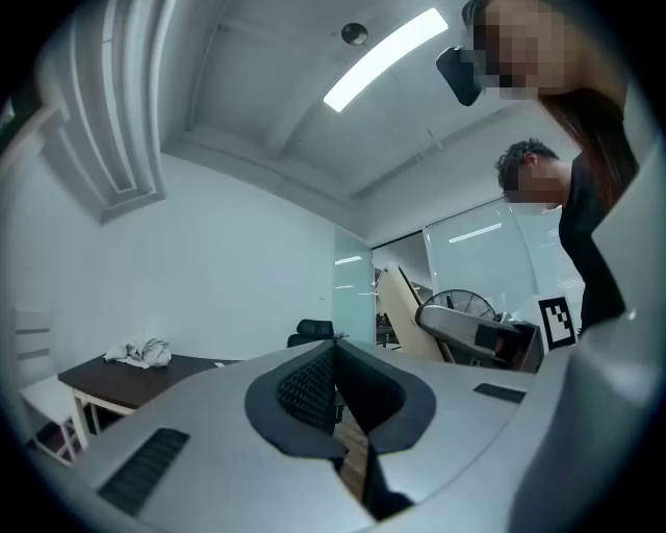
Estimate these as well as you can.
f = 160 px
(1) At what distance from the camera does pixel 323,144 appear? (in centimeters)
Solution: 217.7 cm
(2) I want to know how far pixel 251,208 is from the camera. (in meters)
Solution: 1.659 m
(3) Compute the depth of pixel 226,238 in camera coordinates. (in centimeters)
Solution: 140.6 cm
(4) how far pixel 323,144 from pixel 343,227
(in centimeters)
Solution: 154.2 cm
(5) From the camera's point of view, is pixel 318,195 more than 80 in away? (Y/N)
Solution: Y
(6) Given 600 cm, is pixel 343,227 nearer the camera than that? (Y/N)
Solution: Y
